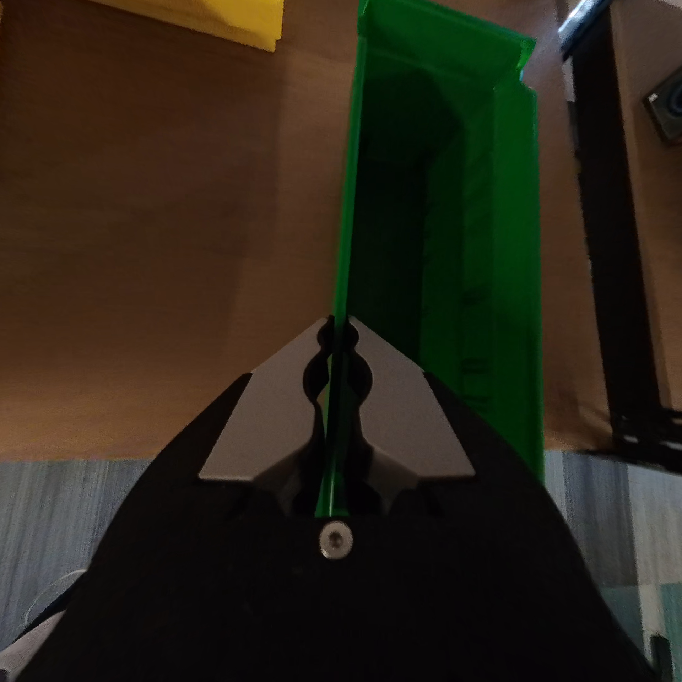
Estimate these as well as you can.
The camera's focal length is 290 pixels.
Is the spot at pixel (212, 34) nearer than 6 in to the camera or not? no
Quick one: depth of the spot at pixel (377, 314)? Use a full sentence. Looking through the camera, the spot at pixel (377, 314) is about 23.6 cm away.
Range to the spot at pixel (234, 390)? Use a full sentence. From the viewpoint of this photo, the spot at pixel (234, 390) is 8.9 cm away.
